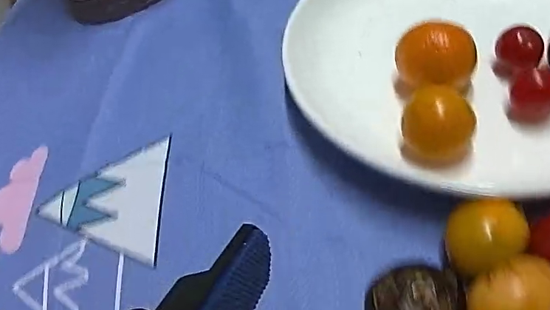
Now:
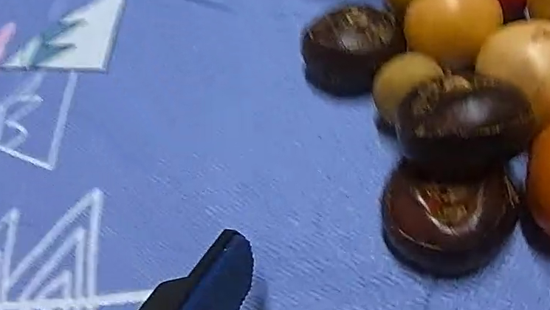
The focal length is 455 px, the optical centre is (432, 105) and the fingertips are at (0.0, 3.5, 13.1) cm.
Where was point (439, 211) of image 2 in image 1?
out of view
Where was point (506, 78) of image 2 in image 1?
out of view
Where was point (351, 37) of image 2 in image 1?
out of view
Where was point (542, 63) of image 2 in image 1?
out of view
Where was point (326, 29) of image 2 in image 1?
[391, 300]
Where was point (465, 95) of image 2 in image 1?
out of view
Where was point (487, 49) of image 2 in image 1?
out of view
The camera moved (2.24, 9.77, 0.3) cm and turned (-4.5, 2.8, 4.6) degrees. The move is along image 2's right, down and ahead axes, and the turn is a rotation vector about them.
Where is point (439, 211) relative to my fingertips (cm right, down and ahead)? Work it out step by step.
Same point in image 1: out of view, so can't triangulate
Estimated depth ≈ 12.6 cm
Right of the camera = (x - centre x) · depth / focal length = (439 - 432) · 12.6 / 455 = 0.2 cm
Down from the camera = (y - centre y) · depth / focal length = (211 - 105) · 12.6 / 455 = 2.9 cm
From the fingertips = (right, down, depth) - fingertips = (0.2, 2.9, 12.6) - (0.0, 3.5, 13.1) = (0.2, -0.6, -0.5) cm
Would closing now pinch that exact spot? yes
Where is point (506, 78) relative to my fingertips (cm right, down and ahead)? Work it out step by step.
Same point in image 1: out of view, so can't triangulate
Estimated depth ≈ 15.0 cm
Right of the camera = (x - centre x) · depth / focal length = (506 - 432) · 15.0 / 455 = 2.4 cm
Down from the camera = (y - centre y) · depth / focal length = (78 - 105) · 15.0 / 455 = -0.9 cm
From the fingertips = (right, down, depth) - fingertips = (2.4, -0.9, 15.0) - (0.0, 3.5, 13.1) = (2.4, -4.4, 1.9) cm
Would closing now pinch that exact spot? no
